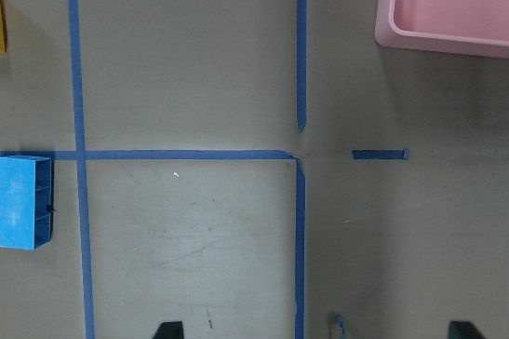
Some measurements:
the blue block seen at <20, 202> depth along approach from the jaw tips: 285 mm
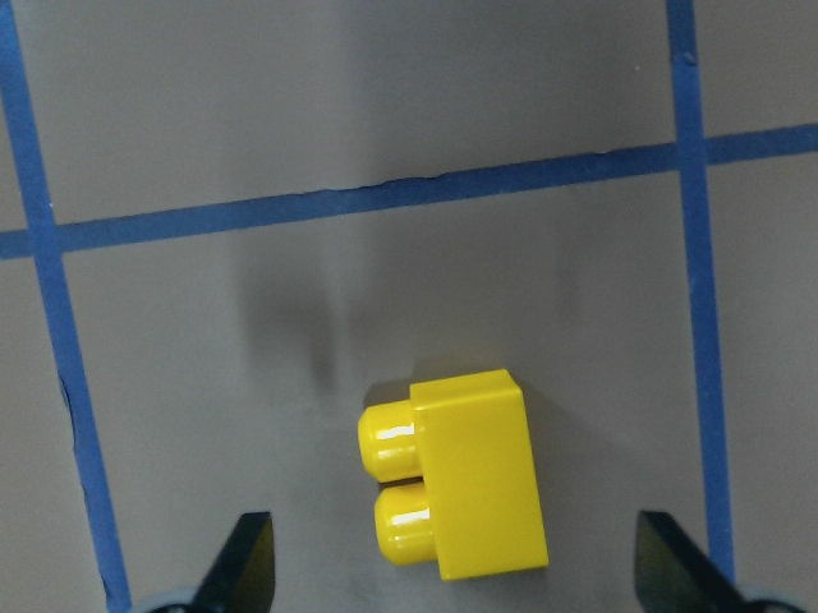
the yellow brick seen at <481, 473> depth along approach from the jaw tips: 37 mm
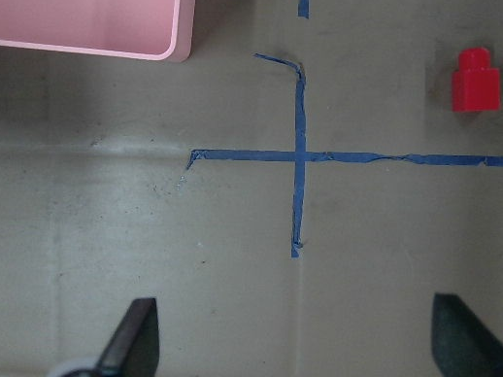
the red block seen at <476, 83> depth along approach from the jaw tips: 255 mm
